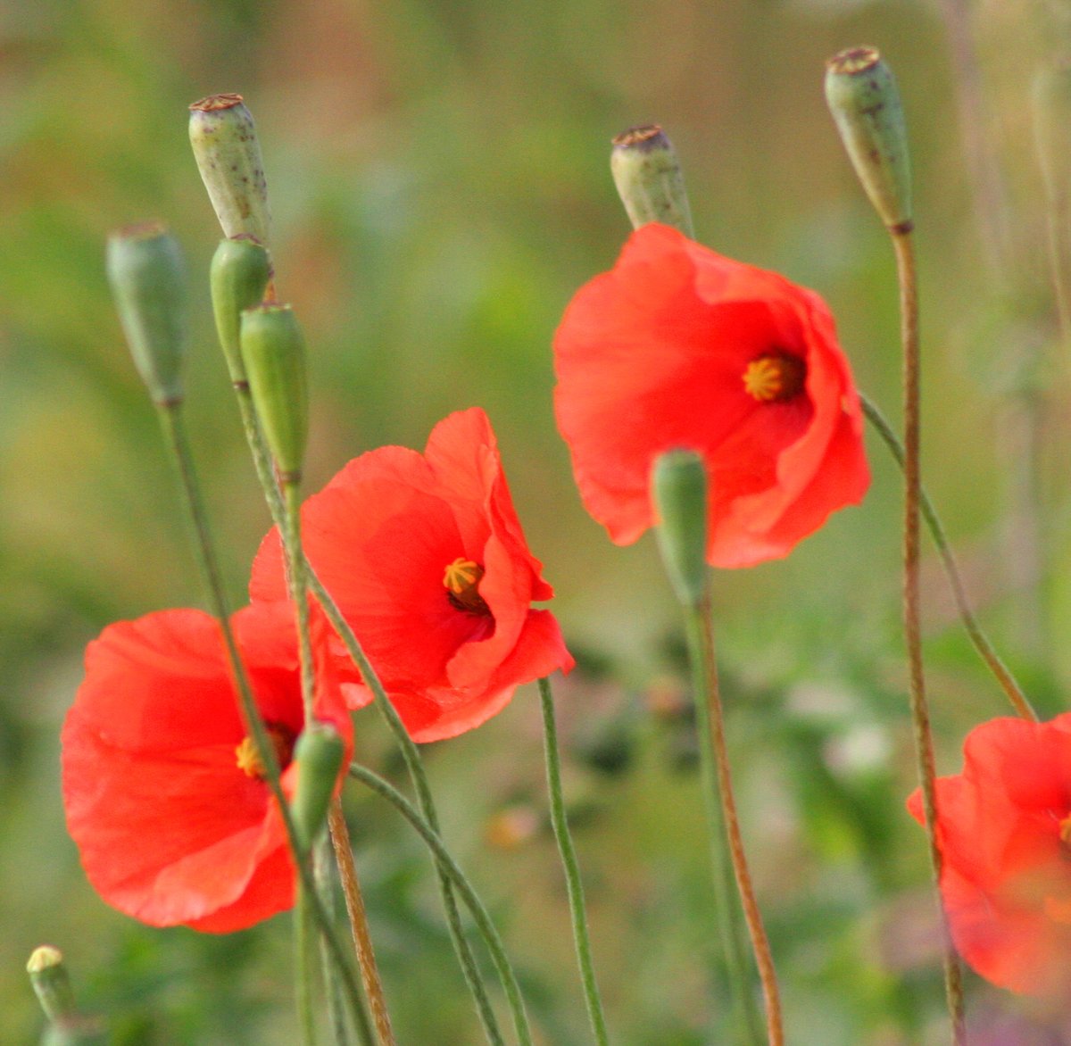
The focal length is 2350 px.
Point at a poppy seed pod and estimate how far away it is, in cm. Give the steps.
Position in the image: (873, 130)
Endpoints: (850, 49), (900, 231)
Span in pixels = sqrt((900 - 850)^2 + (231 - 49)^2) = 189 px
True span ≈ 2.7 cm
Depth = focal length * true span / span in pixels = 2350 * 2.7 / 189 = 33.6 cm
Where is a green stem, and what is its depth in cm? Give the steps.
Position in the image: (242, 681)
Endpoints: (161, 407), (353, 1011)
Span in pixels = sqrt((353 - 161)^2 + (1011 - 407)^2) = 634 px
True span ≈ 8.2 cm
Depth = focal length * true span / span in pixels = 2350 * 8.2 / 634 = 30.4 cm
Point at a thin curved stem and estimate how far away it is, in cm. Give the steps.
Position in the image: (952, 573)
Endpoints: (866, 396), (1023, 718)
Span in pixels = sqrt((1023 - 866)^2 + (718 - 396)^2) = 358 px
True span ≈ 5.4 cm
Depth = focal length * true span / span in pixels = 2350 * 5.4 / 358 = 35.4 cm
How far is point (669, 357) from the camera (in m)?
0.394
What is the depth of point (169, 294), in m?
0.310
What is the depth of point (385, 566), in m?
0.410
